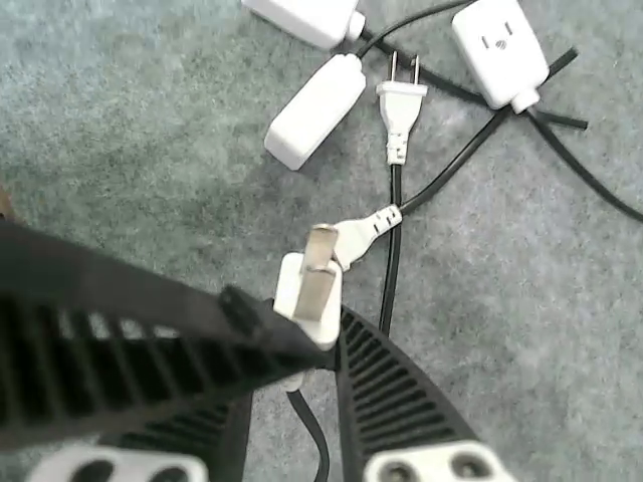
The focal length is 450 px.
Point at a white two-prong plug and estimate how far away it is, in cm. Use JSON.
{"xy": [308, 285], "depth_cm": 10.2}
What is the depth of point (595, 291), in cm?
25.3
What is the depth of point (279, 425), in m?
0.218
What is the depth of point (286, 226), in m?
0.220
